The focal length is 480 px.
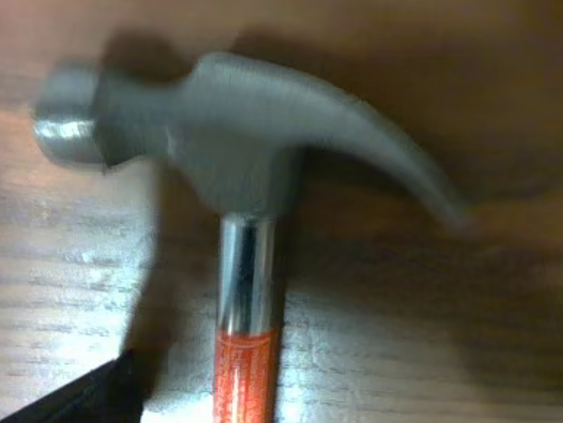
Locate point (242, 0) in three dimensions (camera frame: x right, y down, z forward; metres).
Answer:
(-0.006, -0.035, 0.081)

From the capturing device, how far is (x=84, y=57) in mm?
87

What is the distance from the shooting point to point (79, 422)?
0.082m

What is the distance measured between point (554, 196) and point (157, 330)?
0.081m

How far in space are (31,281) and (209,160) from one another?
48 millimetres

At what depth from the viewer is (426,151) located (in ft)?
0.270

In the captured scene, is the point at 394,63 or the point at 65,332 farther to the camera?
the point at 65,332

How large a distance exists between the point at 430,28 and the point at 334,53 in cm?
1.7

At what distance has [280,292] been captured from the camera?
93mm

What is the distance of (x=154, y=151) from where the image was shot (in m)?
0.081

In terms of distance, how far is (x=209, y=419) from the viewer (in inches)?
4.06

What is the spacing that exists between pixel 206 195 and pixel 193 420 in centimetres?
5.3

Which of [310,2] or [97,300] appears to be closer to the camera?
[310,2]

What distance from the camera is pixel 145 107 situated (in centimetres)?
7.8

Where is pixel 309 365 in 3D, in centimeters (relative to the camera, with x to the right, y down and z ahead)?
(0.6, 3.1, 9.6)

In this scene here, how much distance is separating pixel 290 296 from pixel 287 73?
4.1cm

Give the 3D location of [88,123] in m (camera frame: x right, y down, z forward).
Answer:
(-0.029, -0.013, 0.078)

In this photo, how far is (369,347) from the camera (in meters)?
0.094

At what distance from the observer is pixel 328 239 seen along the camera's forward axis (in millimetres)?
89

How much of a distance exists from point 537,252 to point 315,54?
0.055 metres
